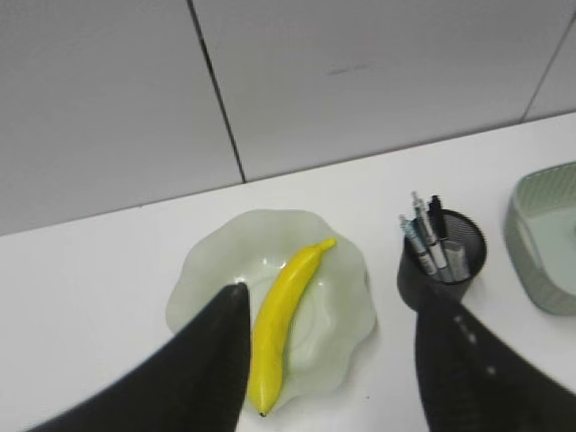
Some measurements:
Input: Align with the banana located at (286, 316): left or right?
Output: left
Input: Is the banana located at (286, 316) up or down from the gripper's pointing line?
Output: down
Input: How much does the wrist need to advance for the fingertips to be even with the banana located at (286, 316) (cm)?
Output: 33.6
